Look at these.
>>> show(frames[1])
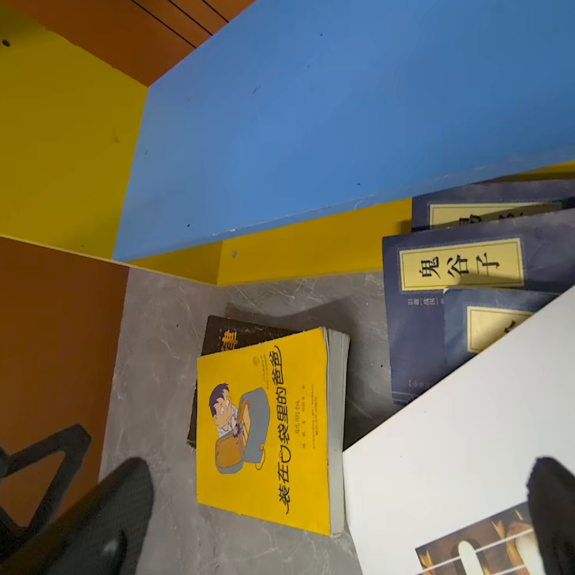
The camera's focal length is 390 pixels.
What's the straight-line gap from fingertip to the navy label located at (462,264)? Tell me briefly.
Around 21.4cm to the navy label located at (462,264).
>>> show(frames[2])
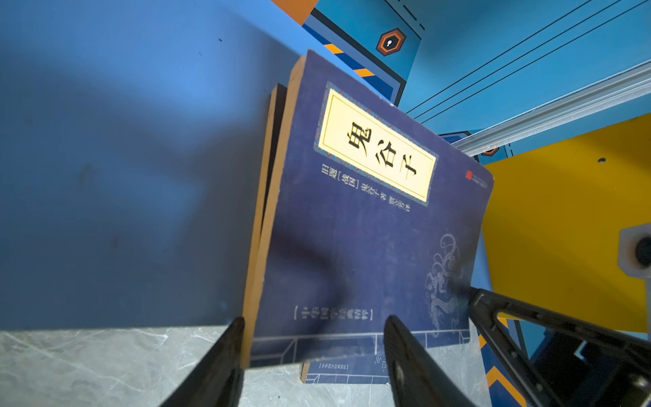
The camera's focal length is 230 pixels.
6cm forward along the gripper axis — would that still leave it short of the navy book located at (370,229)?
no
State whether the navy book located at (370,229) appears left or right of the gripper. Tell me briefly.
That's right.
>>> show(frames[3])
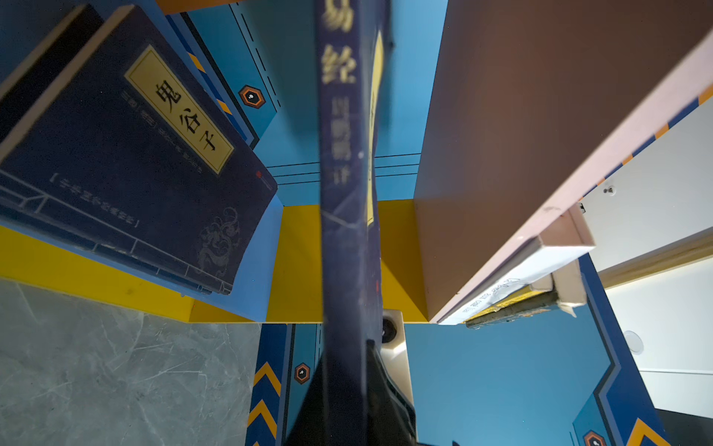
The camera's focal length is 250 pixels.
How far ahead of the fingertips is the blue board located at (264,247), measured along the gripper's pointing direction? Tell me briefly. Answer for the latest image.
Looks like 28.2cm.
